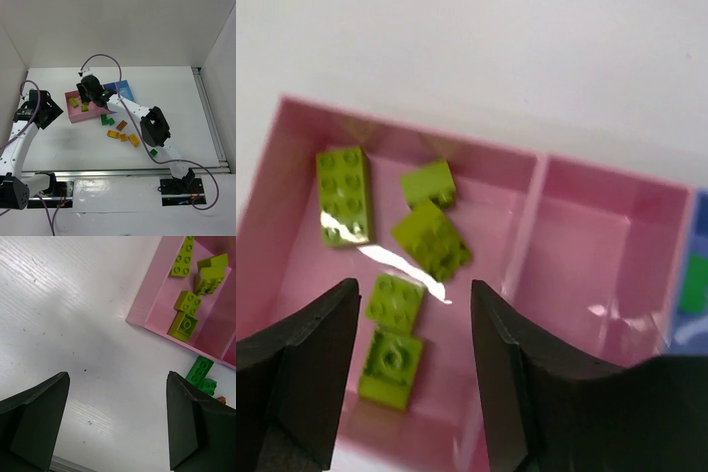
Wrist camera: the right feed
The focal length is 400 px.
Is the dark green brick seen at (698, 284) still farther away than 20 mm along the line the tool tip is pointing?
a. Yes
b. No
a
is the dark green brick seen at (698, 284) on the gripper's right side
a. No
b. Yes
b
